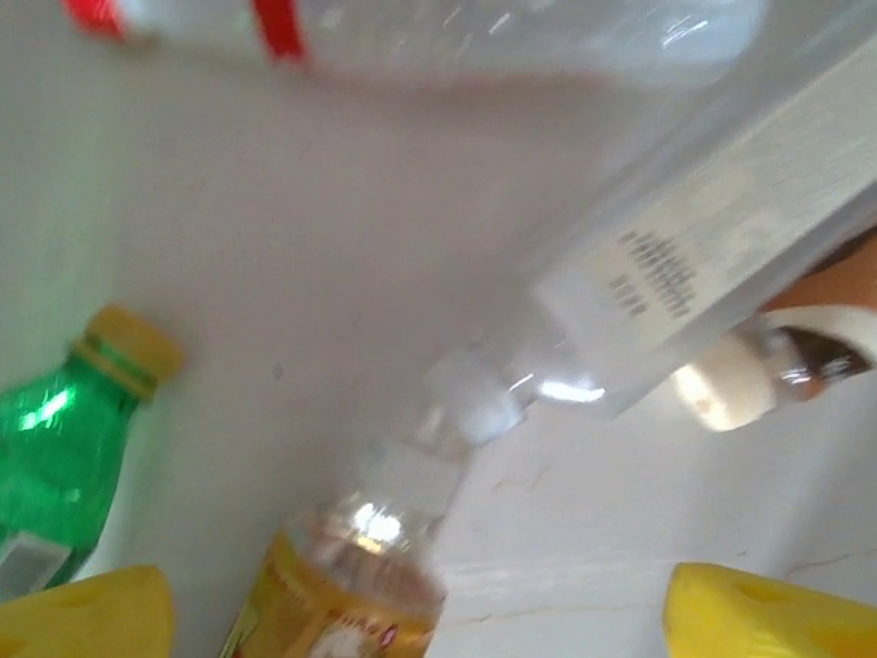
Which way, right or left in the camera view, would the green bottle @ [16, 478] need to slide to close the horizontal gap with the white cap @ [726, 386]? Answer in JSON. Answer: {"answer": "right"}
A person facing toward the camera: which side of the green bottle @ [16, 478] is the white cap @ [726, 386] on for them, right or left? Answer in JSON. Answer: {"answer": "left"}
